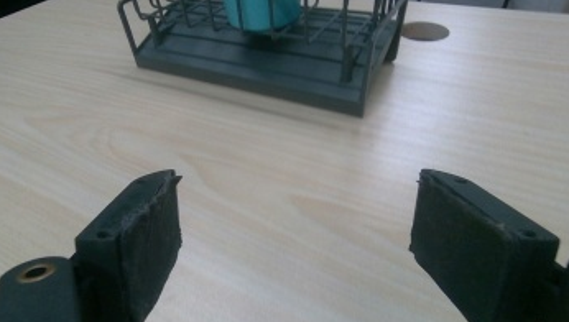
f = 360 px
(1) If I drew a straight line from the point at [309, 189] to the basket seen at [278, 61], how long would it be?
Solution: 13 cm.
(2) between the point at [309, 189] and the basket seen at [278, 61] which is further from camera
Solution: The basket seen at [278, 61].
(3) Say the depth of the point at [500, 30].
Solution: 37 cm.
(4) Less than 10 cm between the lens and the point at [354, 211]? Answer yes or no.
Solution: No.
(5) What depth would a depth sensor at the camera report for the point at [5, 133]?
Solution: 28 cm.
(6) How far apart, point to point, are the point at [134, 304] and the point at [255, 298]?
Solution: 11 cm.
